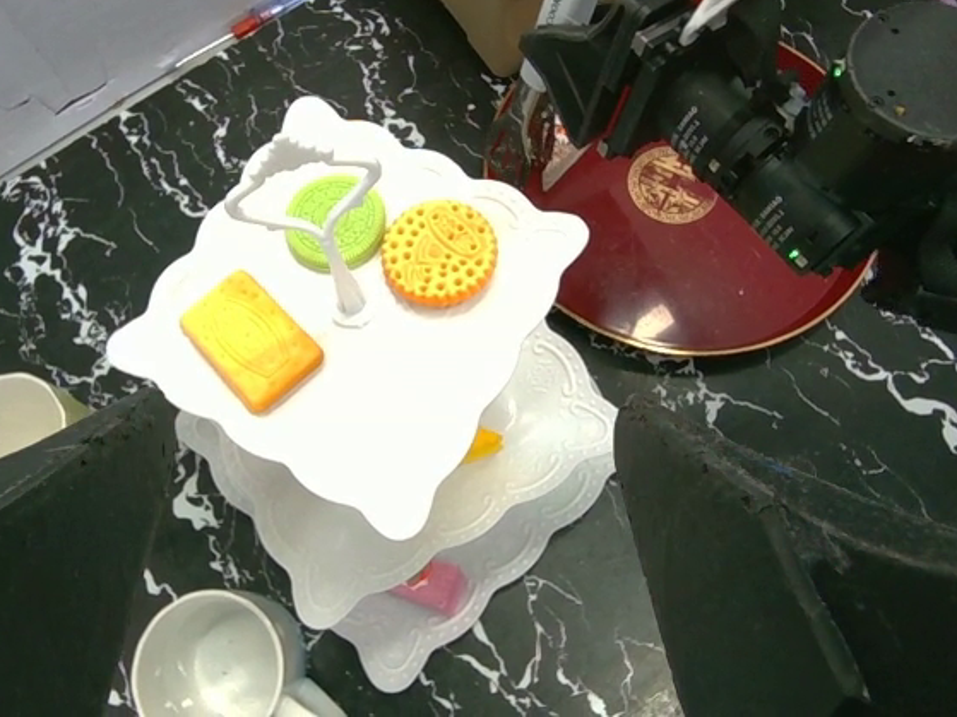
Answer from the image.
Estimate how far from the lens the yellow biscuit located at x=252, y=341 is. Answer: Roughly 29.6 cm
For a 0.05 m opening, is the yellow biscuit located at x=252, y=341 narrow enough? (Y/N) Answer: Y
